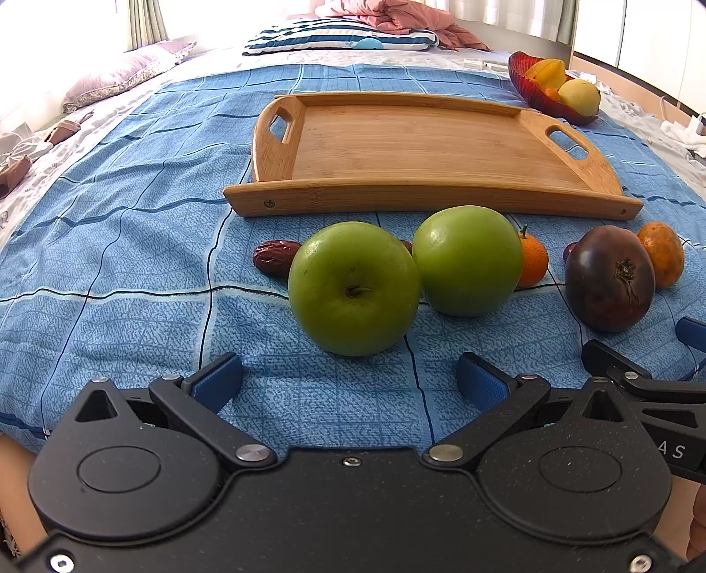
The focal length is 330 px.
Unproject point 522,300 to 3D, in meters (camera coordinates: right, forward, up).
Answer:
(0.100, 0.175, -0.013)

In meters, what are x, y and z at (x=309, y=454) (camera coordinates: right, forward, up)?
(-0.009, 0.060, -0.036)

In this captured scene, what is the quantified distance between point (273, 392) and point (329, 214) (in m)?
0.136

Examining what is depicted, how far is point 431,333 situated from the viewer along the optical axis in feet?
0.534

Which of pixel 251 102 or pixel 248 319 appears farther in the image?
pixel 251 102

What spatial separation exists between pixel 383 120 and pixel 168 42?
5.033 ft

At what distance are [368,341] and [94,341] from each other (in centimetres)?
16.5

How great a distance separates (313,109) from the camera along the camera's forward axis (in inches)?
15.06

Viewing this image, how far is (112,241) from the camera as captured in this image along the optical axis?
0.218 meters

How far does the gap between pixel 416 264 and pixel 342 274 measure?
0.149 ft

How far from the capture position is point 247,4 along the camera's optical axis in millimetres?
1164

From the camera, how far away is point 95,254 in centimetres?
20.4

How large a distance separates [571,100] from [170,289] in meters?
0.677

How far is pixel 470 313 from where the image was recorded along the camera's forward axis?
0.525ft

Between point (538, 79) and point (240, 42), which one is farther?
point (240, 42)

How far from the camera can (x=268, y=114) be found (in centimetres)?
28.4

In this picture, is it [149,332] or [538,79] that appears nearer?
[149,332]

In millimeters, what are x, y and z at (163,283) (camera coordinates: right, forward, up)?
(-119, 185, -4)

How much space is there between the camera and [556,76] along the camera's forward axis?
1.547 feet

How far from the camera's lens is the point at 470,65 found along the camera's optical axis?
0.792 metres

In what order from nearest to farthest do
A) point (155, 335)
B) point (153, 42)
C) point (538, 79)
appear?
point (155, 335) < point (538, 79) < point (153, 42)

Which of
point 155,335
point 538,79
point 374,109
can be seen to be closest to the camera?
point 155,335
